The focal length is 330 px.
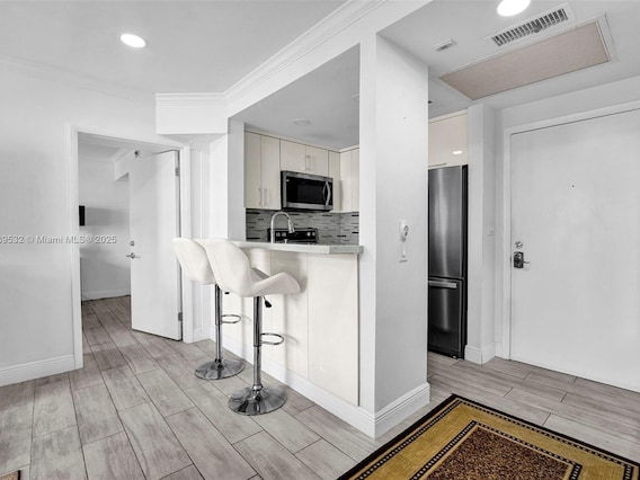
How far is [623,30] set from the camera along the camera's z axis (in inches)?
71.9

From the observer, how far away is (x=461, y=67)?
222cm

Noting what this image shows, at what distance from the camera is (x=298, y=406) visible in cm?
224

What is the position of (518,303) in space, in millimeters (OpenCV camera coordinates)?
(1842, 588, 2993)

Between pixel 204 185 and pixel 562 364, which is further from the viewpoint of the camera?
pixel 204 185

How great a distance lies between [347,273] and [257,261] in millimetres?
1108

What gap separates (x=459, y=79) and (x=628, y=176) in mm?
1462

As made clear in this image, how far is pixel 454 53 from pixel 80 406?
132 inches

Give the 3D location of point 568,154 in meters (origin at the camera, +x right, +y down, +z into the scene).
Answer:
(2.07, -0.71, 2.67)

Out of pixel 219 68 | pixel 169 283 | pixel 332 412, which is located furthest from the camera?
pixel 169 283

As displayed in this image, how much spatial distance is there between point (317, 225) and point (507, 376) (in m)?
2.85

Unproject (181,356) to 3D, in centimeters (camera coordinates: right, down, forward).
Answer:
(-129, 110, 317)

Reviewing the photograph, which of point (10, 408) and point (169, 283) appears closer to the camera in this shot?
point (10, 408)

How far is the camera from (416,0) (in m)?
1.64

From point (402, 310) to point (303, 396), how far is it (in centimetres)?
97

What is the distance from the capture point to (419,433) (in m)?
1.92

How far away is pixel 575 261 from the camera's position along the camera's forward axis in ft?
8.74

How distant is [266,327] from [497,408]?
1.78 metres

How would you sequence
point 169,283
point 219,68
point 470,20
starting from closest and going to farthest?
1. point 470,20
2. point 219,68
3. point 169,283

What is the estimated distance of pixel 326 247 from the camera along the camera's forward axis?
70.7 inches

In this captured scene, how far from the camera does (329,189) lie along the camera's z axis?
4.28 m

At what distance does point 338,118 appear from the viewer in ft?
10.7
